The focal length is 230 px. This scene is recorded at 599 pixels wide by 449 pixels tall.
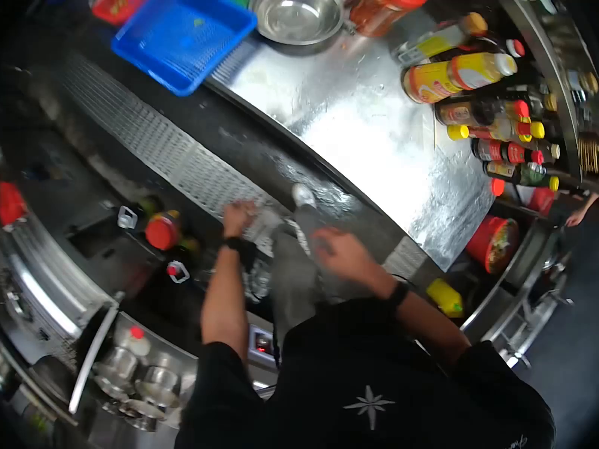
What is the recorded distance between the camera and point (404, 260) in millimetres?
1512

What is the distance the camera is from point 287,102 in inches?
15.27

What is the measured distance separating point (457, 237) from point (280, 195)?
35.31 inches

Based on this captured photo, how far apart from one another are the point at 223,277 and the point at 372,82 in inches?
19.08

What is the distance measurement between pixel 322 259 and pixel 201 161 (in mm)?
994

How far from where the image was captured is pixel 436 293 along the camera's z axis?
1.53 metres

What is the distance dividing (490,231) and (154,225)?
1968 millimetres

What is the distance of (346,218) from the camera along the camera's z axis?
4.246ft

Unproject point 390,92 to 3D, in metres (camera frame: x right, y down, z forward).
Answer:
(0.191, -0.283, 0.404)

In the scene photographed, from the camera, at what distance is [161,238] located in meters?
0.95

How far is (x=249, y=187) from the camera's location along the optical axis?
3.995 ft

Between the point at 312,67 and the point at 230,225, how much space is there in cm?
38.4

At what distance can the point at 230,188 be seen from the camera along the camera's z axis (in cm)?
121.0

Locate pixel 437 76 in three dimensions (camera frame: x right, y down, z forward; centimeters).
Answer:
(24.5, -26.7, 29.4)

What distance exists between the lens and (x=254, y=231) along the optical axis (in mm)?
1350

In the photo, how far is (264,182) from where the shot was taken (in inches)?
47.36

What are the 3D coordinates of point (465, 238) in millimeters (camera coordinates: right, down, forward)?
(489, 41, 549)
